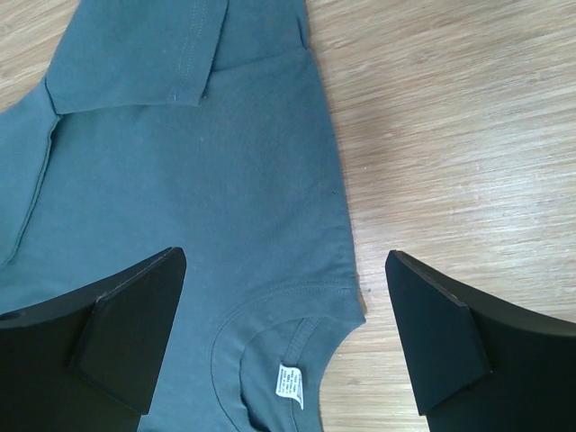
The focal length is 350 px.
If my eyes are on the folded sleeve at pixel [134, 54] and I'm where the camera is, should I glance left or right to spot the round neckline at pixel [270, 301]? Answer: right
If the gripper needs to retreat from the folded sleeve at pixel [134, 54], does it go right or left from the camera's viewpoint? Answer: right
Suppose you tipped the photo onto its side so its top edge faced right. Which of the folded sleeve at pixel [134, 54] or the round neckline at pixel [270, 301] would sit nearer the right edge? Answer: the folded sleeve
